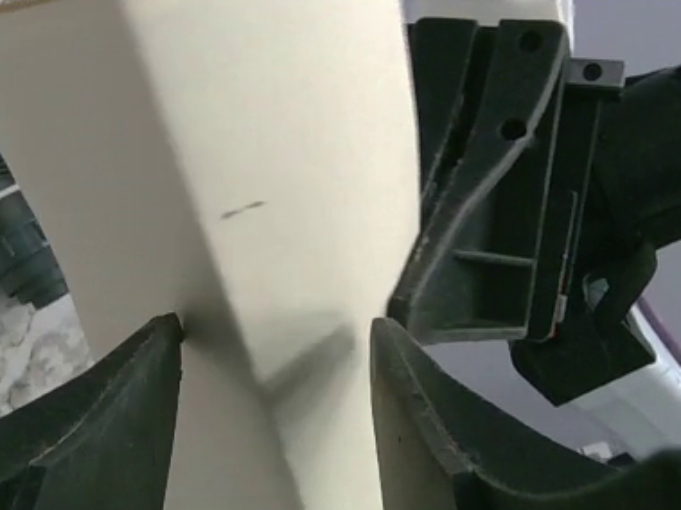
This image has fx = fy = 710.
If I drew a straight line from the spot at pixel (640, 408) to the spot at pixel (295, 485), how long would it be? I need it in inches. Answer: Roughly 11.3 in
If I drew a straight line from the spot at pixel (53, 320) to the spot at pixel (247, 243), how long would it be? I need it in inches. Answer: Roughly 18.4 in
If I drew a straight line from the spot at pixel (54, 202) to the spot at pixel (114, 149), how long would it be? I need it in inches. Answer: Roughly 1.1 in
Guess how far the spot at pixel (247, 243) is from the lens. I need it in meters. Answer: Roughly 0.130 m
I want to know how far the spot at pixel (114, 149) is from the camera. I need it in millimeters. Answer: Roughly 123 mm
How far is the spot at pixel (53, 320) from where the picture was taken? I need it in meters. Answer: Roughly 0.544 m
